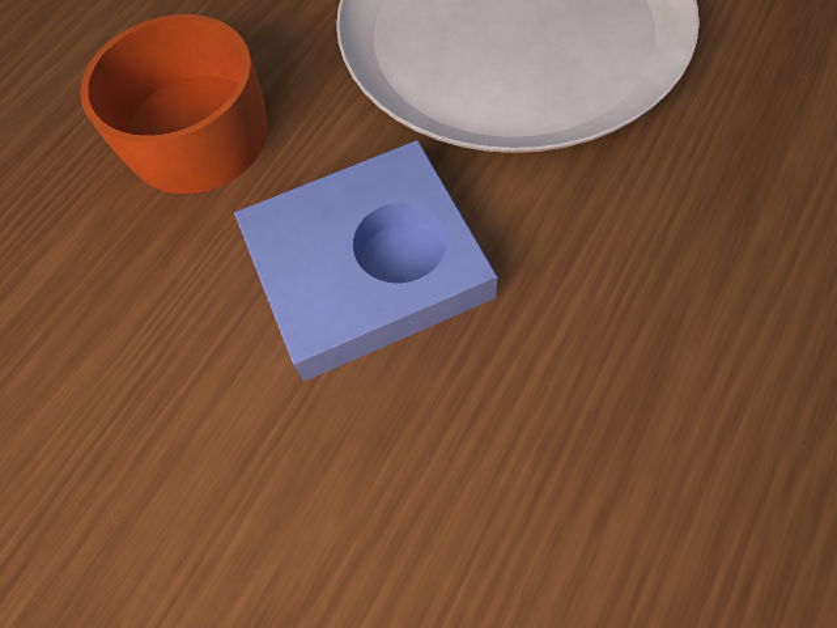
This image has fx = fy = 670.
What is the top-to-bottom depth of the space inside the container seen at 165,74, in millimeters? 32 mm
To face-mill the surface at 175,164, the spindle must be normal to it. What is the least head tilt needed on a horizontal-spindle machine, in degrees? 3 degrees
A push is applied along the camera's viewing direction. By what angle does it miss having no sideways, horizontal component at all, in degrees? 26 degrees
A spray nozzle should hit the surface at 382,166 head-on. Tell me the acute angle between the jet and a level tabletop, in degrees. 90 degrees
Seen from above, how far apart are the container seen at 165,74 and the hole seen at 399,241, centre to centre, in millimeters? 124 mm
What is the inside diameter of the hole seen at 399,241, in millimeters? 37 mm
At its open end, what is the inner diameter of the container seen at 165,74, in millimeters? 66 mm
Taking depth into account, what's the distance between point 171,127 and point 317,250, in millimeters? 108 mm
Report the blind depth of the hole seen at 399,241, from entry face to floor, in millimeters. 16 mm
